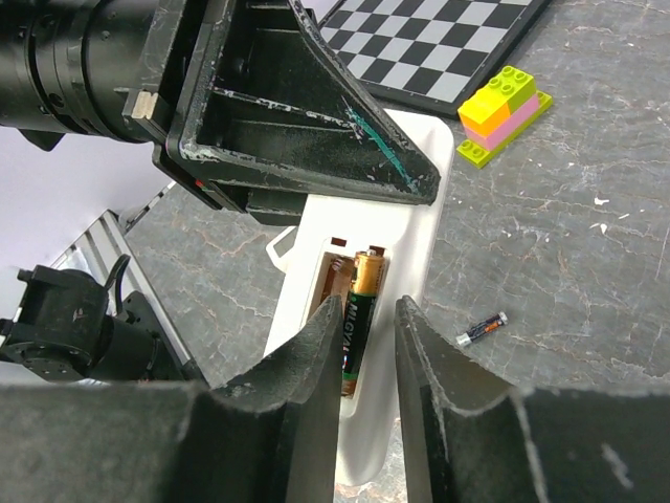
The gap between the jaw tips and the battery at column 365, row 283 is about 0.009 m.
